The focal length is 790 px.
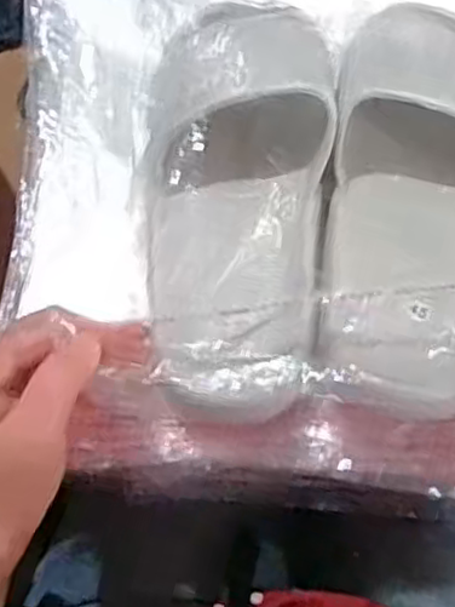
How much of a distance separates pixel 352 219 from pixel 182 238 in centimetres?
10.0

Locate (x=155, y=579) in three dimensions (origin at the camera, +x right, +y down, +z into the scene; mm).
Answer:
(-49, 189, 547)

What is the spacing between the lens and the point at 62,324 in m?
0.387

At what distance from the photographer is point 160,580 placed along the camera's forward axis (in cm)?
54.5

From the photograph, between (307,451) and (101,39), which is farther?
(101,39)

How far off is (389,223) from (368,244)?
18mm

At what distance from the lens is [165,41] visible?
1.768 ft

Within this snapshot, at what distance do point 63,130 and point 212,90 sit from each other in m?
0.116

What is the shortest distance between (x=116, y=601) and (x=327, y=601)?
0.470 ft

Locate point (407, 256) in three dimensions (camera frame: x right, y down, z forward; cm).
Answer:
(10.1, -2.7, 43.8)

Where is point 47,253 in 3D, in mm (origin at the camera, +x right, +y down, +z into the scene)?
(-109, -30, 489)

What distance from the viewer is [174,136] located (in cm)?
44.4

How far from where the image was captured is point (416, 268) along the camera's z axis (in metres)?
0.433

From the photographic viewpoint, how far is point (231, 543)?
0.540 m

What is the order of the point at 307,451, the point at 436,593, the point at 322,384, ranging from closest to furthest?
the point at 322,384 < the point at 307,451 < the point at 436,593

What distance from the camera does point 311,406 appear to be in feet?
1.407

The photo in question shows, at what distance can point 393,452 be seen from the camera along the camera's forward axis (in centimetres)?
43.1

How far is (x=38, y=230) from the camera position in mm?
493

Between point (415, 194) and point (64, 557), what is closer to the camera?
point (415, 194)

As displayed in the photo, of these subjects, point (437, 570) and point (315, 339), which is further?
point (437, 570)

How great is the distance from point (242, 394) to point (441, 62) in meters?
0.263

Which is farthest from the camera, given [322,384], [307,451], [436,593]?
[436,593]

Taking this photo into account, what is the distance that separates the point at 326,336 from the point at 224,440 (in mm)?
84
